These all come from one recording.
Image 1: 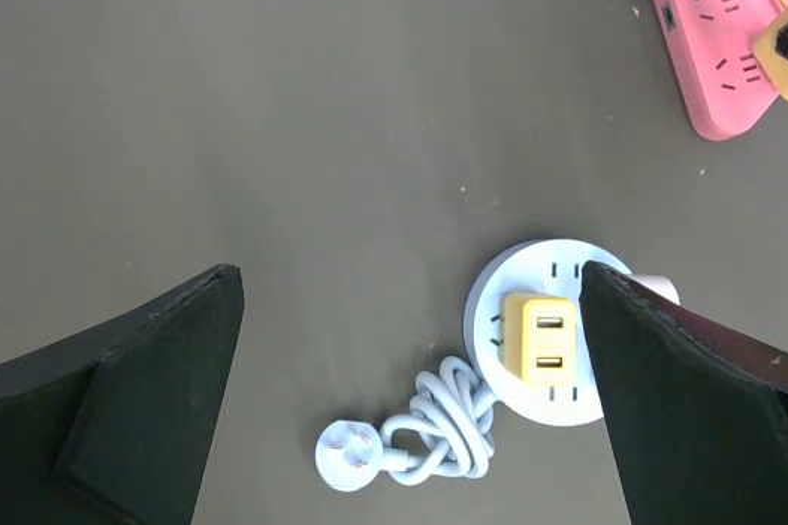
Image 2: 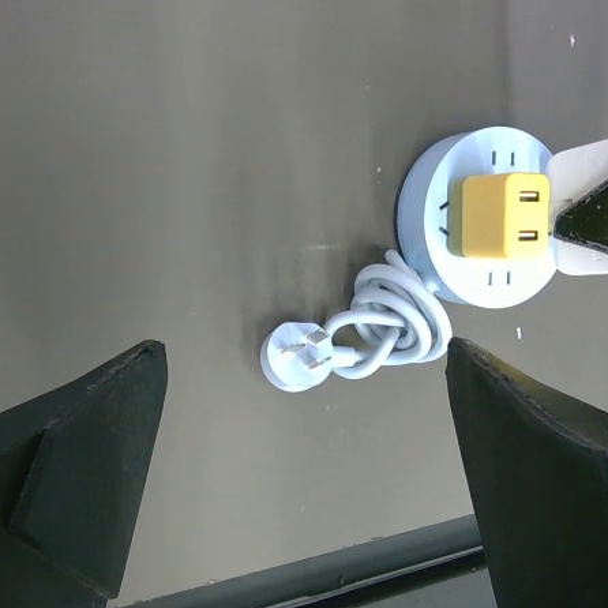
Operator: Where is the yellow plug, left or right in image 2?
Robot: right
